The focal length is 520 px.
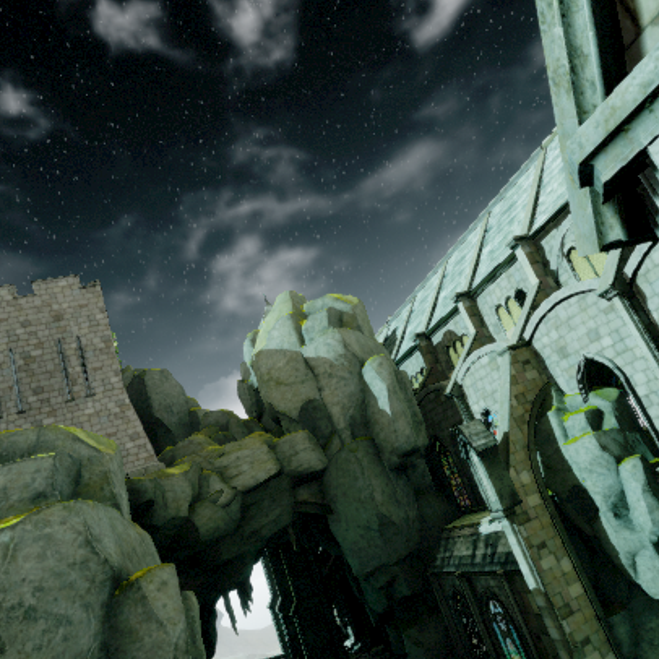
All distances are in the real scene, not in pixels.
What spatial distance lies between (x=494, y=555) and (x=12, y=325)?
26.8m

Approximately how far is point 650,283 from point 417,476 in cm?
1617

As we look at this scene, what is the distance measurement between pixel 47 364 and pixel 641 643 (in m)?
29.4

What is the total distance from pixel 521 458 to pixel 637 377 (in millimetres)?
5236

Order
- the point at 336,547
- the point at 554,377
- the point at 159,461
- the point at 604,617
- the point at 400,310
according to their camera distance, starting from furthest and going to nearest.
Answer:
the point at 400,310
the point at 336,547
the point at 159,461
the point at 554,377
the point at 604,617

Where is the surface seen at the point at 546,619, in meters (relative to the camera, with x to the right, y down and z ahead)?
(7.73, 10.26, 18.21)

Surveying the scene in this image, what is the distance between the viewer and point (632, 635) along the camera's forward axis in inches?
711

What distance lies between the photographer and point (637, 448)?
18.7 meters

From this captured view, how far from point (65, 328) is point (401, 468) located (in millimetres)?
19999

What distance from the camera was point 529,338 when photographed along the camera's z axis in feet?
73.5

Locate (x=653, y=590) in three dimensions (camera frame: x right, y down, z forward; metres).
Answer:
(11.52, 9.23, 18.01)

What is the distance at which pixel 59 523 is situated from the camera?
1457cm

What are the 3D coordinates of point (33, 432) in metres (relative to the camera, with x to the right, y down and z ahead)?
(-9.80, 3.42, 17.86)

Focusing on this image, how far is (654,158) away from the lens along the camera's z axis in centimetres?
209

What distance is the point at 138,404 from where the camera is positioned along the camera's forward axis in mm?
38189

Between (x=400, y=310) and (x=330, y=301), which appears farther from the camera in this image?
(x=400, y=310)

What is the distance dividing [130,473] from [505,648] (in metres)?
19.2

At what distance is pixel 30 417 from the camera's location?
27.0 metres

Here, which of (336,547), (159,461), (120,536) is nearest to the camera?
(120,536)

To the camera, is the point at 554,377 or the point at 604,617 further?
the point at 554,377

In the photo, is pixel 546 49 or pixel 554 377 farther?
pixel 554 377

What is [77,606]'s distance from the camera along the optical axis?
14079 mm

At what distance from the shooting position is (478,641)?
2475 cm
